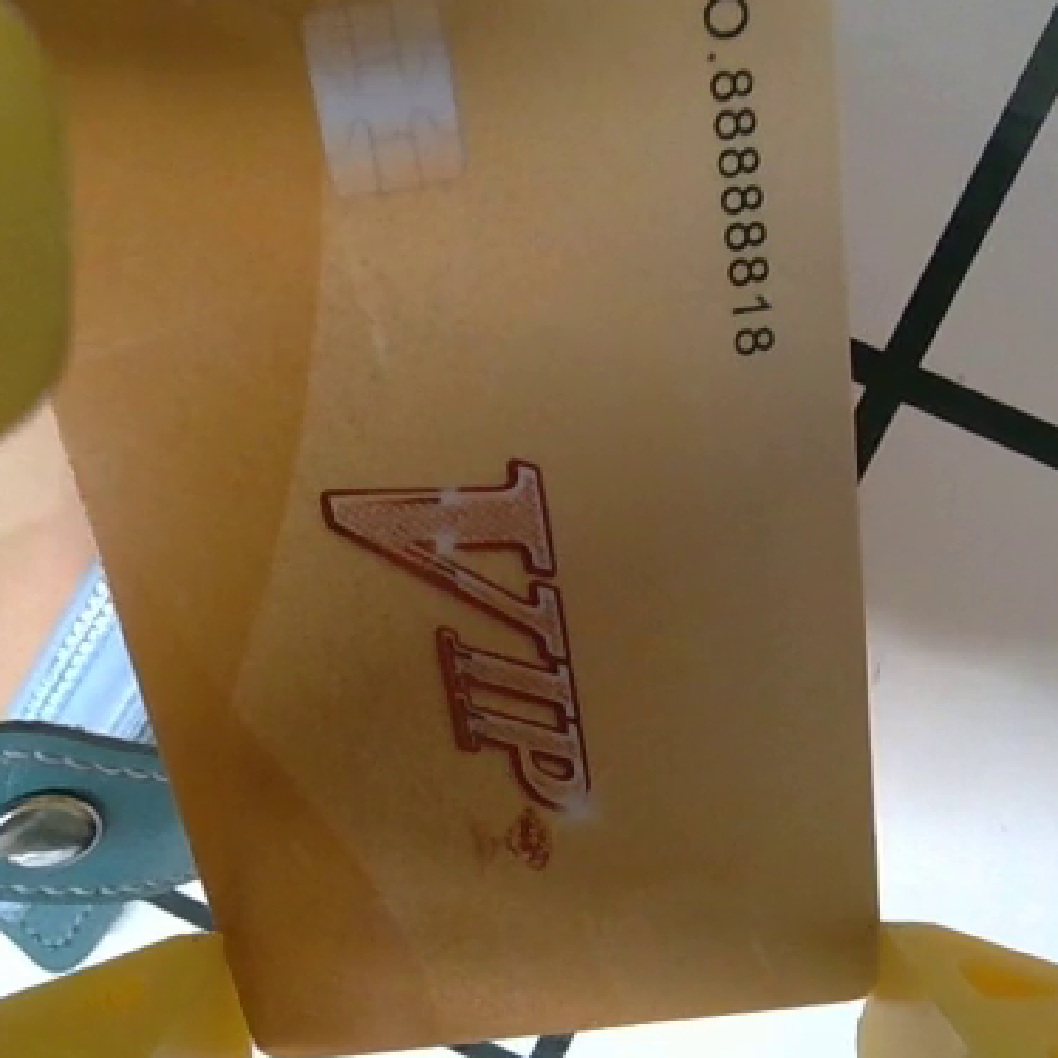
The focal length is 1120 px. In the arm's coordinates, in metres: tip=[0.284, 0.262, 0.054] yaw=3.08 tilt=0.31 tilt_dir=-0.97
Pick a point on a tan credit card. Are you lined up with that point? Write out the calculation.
Tan credit card: at (502, 513)
Going straight down, the gripper lands at: (552, 992)
Offset right in the image ≈ -0.002 m
Offset up in the image ≈ 0.042 m
Image right, in the arm's axes = (cos(yaw), sin(yaw)) = (cos(3.08), sin(3.08)) = (-0.998, 0.062)
Image up, in the arm's axes = (-sin(yaw), cos(yaw)) = (-0.062, -0.998)
Move = offset right * image right + offset up * image up = -0.002 * (-0.998, 0.062) + 0.042 * (-0.062, -0.998) = (-0.001, -0.042) m
New position = tip + move = (0.284, 0.262) + (-0.001, -0.042) = (0.283, 0.220) m
Length of the move = sqrt((-0.001)^2 + (-0.042)^2) = 0.042 m
Lined up (within 0.02 m)? 0.042 >= 0.02, so no
